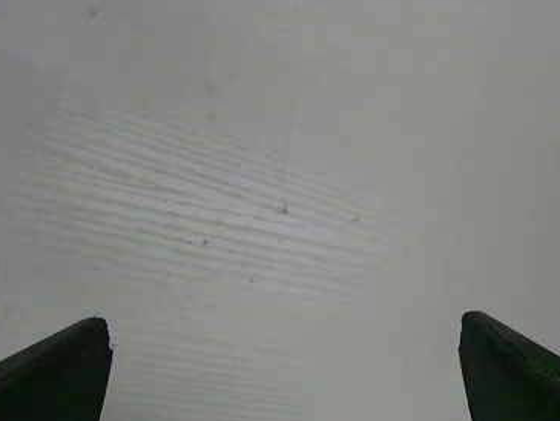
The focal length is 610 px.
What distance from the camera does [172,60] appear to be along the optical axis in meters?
0.287

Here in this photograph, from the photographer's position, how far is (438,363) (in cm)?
30.6

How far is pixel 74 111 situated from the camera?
0.270m

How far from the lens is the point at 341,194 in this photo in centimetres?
30.3

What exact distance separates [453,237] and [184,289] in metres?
0.144

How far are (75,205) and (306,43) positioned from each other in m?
0.137

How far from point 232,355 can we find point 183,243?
5.6 centimetres

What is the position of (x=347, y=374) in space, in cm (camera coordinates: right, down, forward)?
(3.3, 8.0, 29.0)

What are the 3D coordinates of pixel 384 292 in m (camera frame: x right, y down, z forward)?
(0.053, 0.041, 0.302)

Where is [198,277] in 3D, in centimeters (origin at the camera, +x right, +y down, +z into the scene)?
(-3.7, 3.0, 27.6)

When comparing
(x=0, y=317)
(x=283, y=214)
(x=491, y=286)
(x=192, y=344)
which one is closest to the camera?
(x=0, y=317)

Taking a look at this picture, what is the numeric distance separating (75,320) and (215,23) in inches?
5.94

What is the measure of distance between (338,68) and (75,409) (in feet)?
0.755

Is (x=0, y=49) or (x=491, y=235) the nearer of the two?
(x=0, y=49)

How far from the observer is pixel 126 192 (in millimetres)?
272

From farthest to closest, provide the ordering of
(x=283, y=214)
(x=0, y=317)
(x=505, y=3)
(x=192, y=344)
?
(x=505, y=3) > (x=283, y=214) > (x=192, y=344) > (x=0, y=317)

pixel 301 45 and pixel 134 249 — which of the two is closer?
pixel 134 249

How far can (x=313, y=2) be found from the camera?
31.4cm

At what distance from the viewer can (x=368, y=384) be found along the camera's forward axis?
29.3 cm

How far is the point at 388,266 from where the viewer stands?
12.01 inches

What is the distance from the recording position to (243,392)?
27.4 cm

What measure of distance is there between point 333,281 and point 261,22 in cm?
13.2

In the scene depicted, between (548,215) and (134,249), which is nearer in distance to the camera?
(134,249)
